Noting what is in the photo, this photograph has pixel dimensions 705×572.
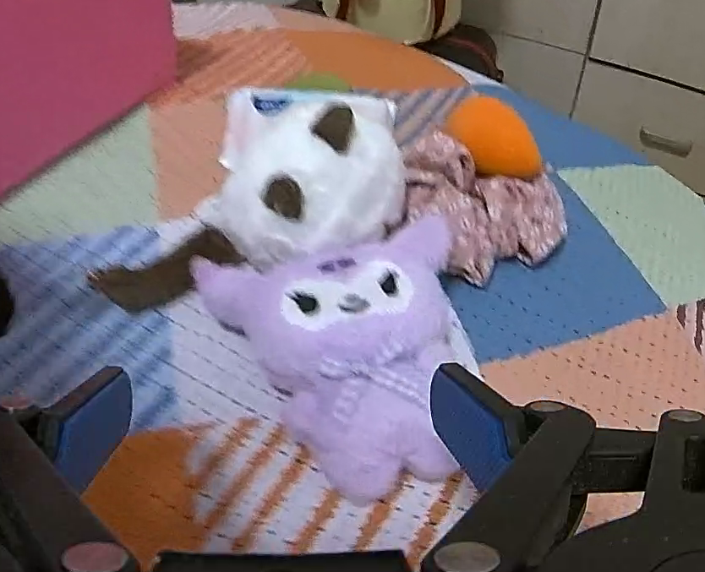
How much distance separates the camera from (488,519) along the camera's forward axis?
2.73 inches

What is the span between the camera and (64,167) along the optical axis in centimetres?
32.7

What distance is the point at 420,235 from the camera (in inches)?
9.97

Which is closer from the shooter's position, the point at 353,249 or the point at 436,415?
the point at 436,415

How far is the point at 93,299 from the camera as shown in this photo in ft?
0.856

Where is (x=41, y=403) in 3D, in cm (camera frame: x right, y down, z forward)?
(-11.8, 4.7, 21.9)

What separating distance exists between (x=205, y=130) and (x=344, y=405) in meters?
0.225

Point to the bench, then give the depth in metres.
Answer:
(609, 281), 0.311 metres

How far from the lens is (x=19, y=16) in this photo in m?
0.256

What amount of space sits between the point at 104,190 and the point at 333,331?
17.2 centimetres

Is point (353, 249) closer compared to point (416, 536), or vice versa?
point (416, 536)

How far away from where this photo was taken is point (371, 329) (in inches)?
8.57

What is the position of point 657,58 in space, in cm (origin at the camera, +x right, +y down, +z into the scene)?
(50.4, -35.2, 88.9)

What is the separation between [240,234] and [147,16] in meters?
0.185

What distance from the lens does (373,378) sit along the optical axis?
8.21 inches

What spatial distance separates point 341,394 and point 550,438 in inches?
4.76

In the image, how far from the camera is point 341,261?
0.243m

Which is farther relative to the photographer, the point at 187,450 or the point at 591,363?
the point at 591,363
